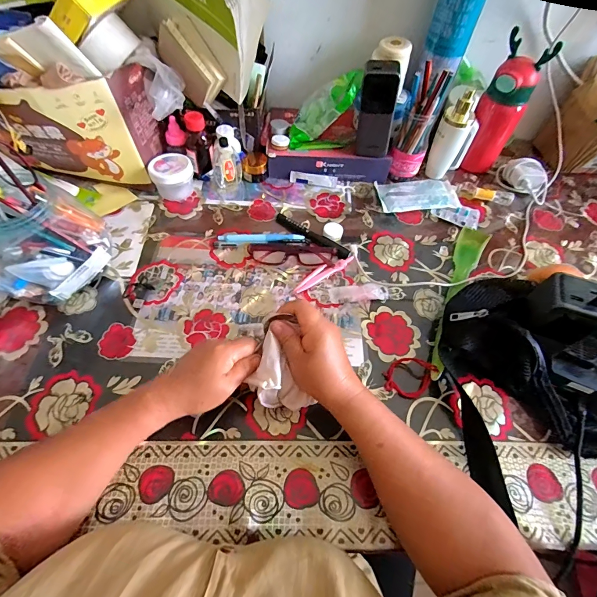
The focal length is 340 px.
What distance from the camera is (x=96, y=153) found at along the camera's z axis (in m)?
0.518

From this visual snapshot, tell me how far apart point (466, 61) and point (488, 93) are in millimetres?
69

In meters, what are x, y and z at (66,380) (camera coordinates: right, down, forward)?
(-0.276, 0.098, 0.408)

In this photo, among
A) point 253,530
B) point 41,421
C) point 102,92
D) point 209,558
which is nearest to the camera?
point 209,558

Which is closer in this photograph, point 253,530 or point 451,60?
point 253,530

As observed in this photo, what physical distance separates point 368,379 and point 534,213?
0.449m

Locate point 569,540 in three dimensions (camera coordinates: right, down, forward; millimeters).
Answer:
(272, 243, 345)

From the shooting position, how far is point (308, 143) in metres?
0.599

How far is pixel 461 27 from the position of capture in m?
0.501

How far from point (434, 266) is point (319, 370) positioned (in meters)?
0.291

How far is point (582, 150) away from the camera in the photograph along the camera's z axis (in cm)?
60.6

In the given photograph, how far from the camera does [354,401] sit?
13.30 inches

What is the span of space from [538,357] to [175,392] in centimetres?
40.4

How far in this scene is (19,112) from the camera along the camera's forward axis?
454mm

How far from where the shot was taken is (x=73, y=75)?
429 mm

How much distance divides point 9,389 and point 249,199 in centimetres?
42.2

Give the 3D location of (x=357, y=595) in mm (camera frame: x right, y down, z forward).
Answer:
(45, 226, 261)

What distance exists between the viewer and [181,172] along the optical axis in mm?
546

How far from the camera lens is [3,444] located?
37.1 cm

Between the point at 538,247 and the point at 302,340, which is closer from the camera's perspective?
the point at 302,340

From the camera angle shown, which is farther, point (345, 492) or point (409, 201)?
point (409, 201)

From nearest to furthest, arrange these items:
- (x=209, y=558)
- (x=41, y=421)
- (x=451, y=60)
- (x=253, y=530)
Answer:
(x=209, y=558) < (x=253, y=530) < (x=41, y=421) < (x=451, y=60)

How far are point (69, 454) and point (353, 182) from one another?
0.562 m
